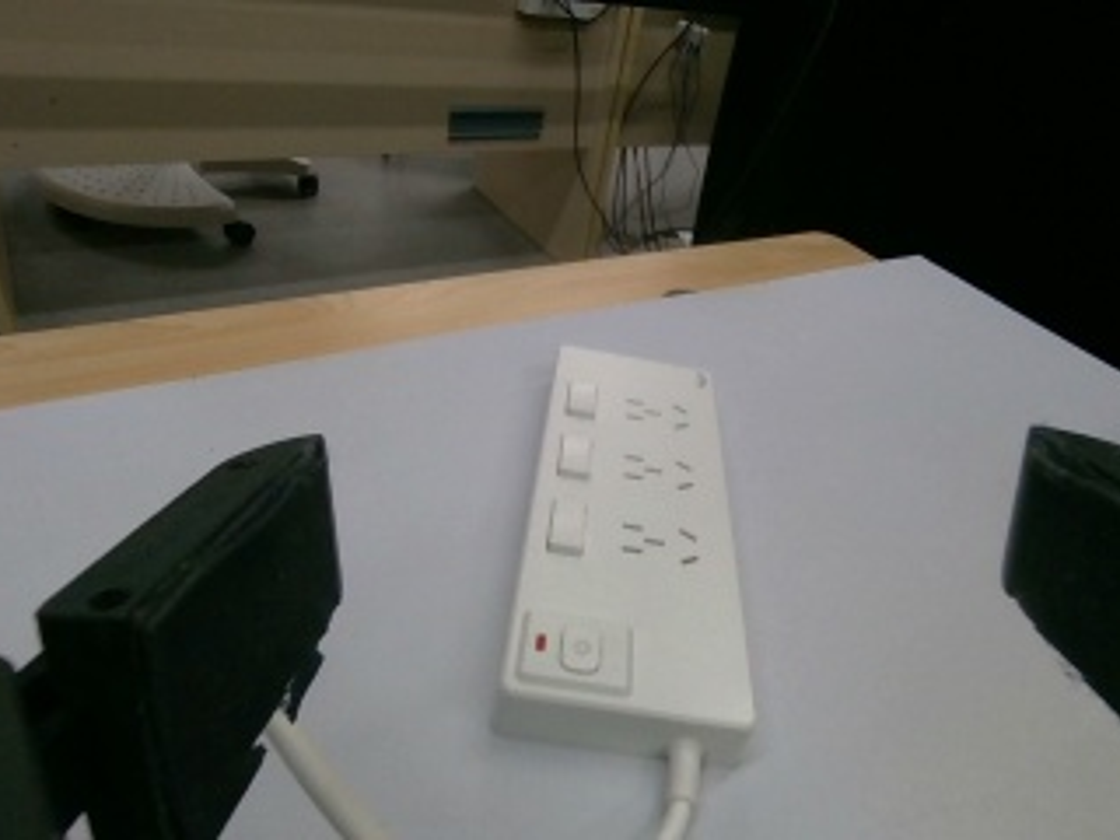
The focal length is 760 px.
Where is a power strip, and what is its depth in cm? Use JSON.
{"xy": [624, 677], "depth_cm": 25.2}
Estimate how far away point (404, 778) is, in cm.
23.6
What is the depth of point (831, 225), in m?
1.37
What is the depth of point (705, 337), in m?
0.50
